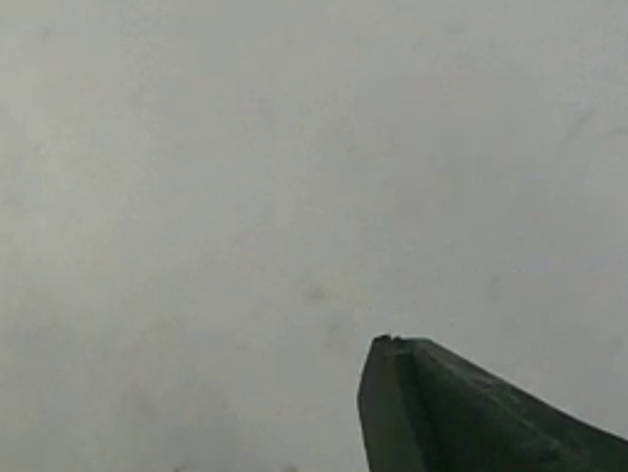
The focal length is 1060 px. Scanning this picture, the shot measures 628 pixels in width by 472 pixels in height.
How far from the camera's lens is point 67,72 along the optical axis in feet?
0.89

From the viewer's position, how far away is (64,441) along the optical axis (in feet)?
0.86

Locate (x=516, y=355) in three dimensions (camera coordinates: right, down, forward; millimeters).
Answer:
(52, 32, 302)

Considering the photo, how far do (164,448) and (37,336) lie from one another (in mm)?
44

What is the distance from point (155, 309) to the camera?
0.898 ft

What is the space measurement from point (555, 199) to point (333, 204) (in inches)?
2.48

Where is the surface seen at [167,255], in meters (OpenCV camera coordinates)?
(-0.039, 0.005, 0.276)

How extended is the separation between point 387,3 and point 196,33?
0.178 feet

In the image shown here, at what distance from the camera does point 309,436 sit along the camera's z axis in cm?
28.3

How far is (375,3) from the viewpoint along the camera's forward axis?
0.30 meters

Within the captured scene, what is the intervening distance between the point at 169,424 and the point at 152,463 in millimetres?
11

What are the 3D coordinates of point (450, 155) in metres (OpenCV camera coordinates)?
(0.035, -0.022, 0.302)

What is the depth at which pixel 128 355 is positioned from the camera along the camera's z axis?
27.1 centimetres

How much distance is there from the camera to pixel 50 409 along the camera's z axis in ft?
0.86

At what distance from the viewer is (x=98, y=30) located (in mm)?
276

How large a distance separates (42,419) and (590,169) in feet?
0.54

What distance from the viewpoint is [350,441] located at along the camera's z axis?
0.29 metres

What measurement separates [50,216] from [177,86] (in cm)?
4.8
